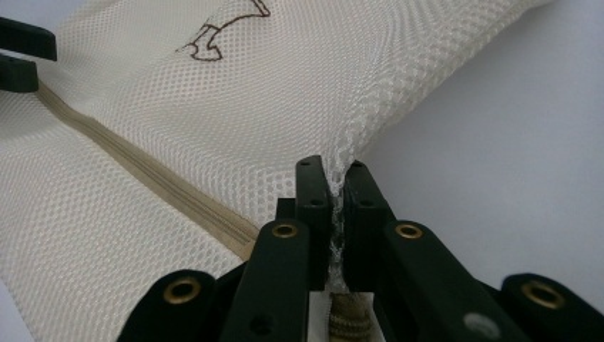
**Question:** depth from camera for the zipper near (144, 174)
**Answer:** 18.3 centimetres

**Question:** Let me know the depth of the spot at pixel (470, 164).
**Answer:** 15.7 centimetres

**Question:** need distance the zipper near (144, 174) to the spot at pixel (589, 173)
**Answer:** 23.1 centimetres

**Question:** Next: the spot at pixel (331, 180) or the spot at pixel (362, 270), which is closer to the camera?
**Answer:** the spot at pixel (362, 270)

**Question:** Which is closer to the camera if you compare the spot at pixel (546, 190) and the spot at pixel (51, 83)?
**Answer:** the spot at pixel (546, 190)

